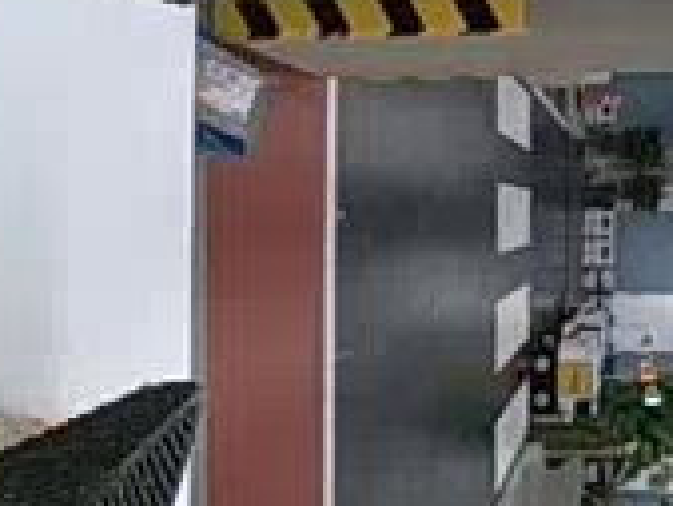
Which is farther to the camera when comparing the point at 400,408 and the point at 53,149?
the point at 400,408

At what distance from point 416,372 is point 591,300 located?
327.30 inches

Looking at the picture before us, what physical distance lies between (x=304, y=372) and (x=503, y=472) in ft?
15.475

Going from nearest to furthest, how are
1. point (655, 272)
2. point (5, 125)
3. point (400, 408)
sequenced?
point (5, 125), point (400, 408), point (655, 272)

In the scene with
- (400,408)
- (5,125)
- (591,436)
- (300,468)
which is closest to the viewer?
(5,125)

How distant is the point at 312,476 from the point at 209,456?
795mm

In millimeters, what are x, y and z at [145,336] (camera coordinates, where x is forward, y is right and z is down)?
(537, -105, 47)

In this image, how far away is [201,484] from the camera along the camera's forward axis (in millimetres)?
2337

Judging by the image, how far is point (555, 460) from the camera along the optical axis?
8980 mm

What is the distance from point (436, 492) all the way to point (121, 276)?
4550 millimetres

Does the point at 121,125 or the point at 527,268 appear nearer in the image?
the point at 121,125

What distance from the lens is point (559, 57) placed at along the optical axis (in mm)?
2442

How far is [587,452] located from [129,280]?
27.845ft

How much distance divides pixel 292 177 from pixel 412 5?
87.2 cm

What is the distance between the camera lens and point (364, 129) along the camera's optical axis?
351.5 centimetres

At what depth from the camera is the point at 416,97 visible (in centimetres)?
427.5

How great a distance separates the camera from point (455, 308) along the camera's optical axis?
17.296ft

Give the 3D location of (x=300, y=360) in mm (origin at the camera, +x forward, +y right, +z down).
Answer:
(2944, -99, 347)

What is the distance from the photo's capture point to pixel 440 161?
4.811 meters

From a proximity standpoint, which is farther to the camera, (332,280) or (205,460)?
(332,280)

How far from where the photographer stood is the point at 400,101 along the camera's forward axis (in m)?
4.015

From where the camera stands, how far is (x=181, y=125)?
56.4 centimetres

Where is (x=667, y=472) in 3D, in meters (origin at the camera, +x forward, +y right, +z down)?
(8.567, 3.392, 2.285)
